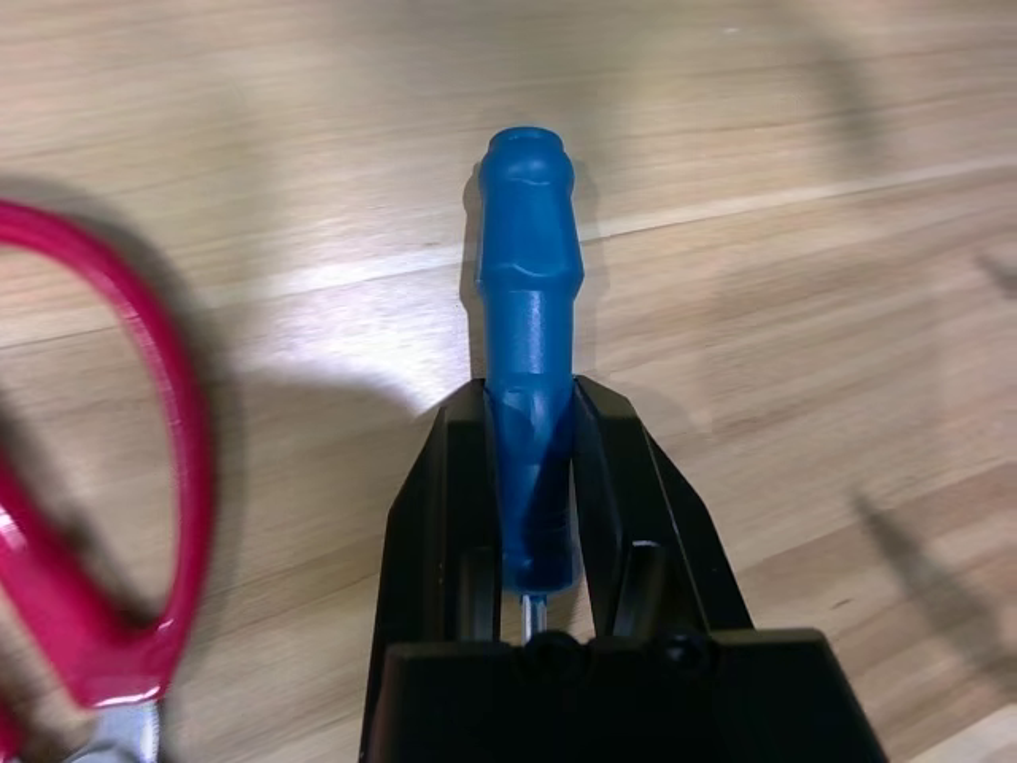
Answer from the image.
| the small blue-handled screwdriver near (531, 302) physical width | 1.6 cm |
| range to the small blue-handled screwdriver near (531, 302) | 11.7 cm |
